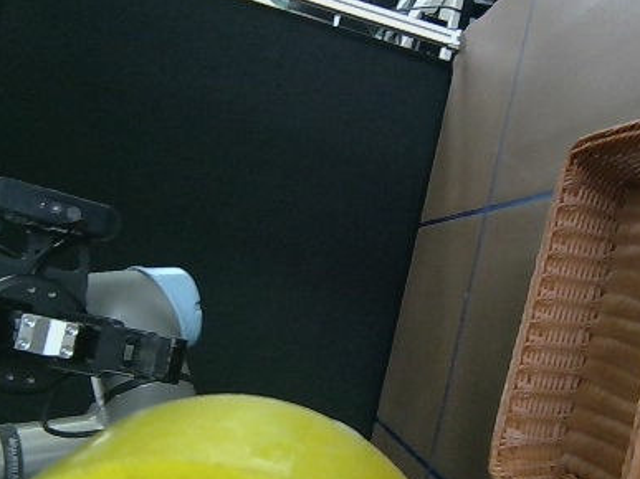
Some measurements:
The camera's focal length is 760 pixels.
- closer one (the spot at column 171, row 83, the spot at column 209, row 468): spot at column 209, row 468
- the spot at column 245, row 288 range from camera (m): 1.53
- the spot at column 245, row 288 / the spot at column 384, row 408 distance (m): 0.36
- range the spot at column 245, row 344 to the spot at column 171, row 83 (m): 0.54
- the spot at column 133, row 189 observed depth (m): 1.52
